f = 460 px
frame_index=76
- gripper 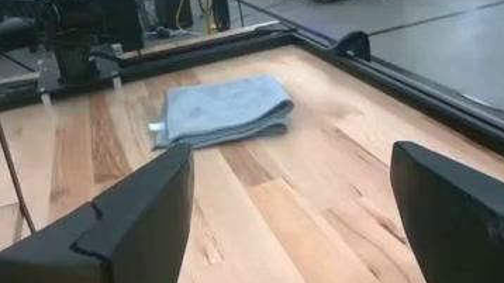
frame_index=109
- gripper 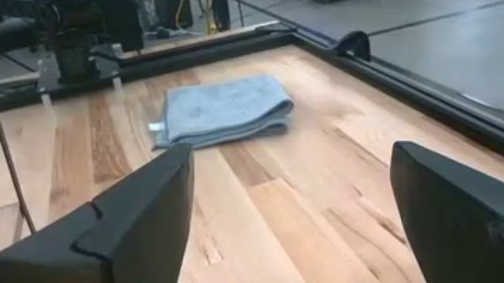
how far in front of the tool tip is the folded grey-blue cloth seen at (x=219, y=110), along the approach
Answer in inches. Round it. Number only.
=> 16
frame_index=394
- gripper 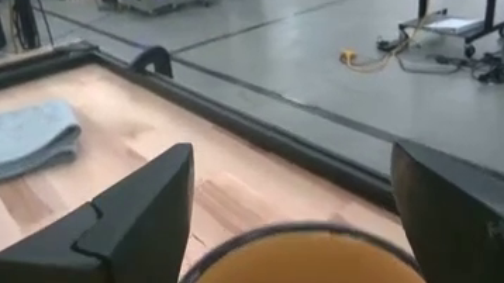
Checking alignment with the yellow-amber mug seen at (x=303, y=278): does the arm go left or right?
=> right
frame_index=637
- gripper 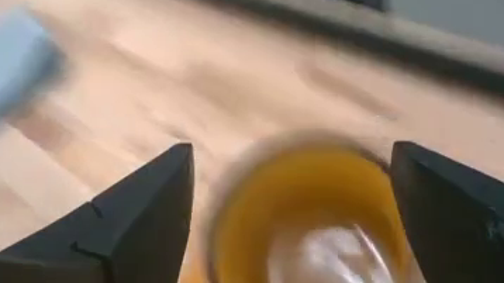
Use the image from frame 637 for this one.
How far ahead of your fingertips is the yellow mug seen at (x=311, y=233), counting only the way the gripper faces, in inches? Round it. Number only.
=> 7
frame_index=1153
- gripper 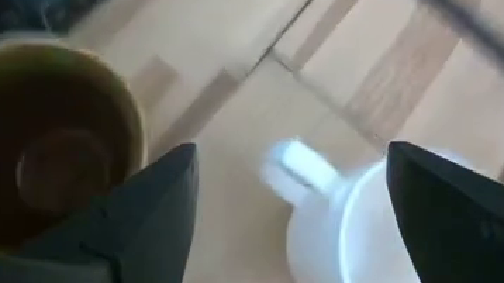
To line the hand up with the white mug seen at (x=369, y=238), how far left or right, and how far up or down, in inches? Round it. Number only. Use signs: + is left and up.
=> (-2, -3)
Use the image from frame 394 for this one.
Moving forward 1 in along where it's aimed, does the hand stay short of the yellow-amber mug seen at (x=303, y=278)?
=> yep
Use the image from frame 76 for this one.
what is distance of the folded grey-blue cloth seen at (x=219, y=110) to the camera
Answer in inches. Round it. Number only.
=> 22
